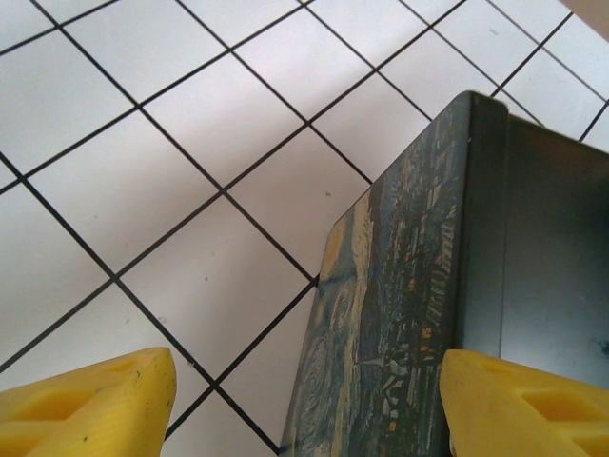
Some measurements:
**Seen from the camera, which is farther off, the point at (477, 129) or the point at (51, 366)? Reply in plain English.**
The more distant is the point at (51, 366).

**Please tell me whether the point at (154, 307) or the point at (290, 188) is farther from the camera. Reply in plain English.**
The point at (290, 188), I'd say.

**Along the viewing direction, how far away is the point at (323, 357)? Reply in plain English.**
It's 8.5 inches away.

